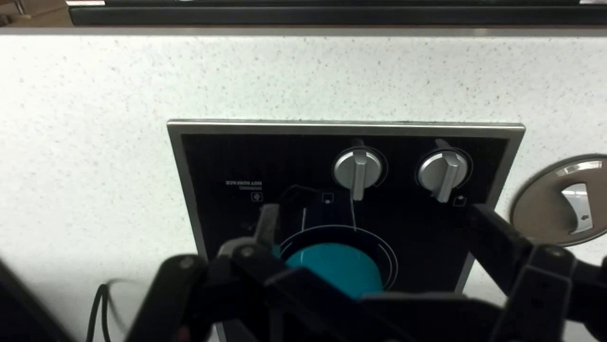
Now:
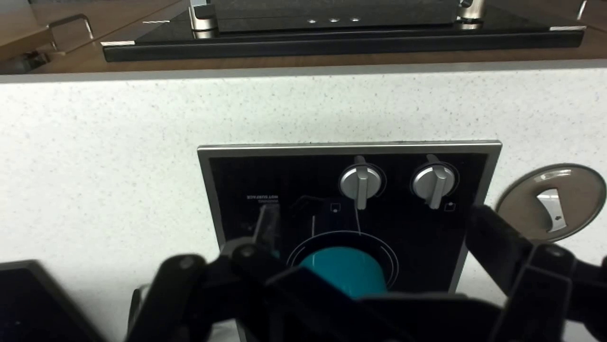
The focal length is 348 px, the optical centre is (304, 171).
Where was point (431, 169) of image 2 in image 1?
[441, 155]
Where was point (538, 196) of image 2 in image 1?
[563, 192]
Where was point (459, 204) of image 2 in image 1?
[470, 198]
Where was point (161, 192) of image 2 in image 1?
[128, 174]
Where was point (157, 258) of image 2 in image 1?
[125, 250]
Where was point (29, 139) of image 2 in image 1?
out of view
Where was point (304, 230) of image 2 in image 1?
[293, 223]
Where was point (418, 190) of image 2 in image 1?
[424, 180]
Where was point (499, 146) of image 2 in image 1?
[521, 130]
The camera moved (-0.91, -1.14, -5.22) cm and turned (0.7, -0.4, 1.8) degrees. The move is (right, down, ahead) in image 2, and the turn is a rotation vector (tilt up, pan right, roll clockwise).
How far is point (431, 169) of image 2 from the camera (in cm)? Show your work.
Same point in image 1: (441, 155)
Lens distortion: small
Without the rotation = (441, 155) rotated by (-0.7, 0.4, -1.8) degrees = (443, 155)
Shift in y = 155 - 169 = -14 px
Pixels from centre = 155 - 171 = -16 px
Depth = (focal length · move down - pixels from centre · move ahead) / shift = (348 · (-1.14) - (-16) · (-5.22)) / (-14) = (-396.72 - 83.52) / (-14) = -480.24 / (-14) = 34.3 cm
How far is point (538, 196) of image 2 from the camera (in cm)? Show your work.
Same point in image 1: (563, 192)
Lens distortion: small
Without the rotation = (563, 192) rotated by (-0.7, 0.4, -1.8) degrees = (568, 188)
Shift in x = 568 - 538 = 30 px
Pixels from centre = 568 - 304 = 264 px
Depth = (focal length · move right - pixels from centre · move ahead) / shift = (348 · (-0.91) - 264 · (-5.22)) / 30 = (-316.68 - (-1378.08)) / 30 = 1061.4 / 30 = 35.4 cm
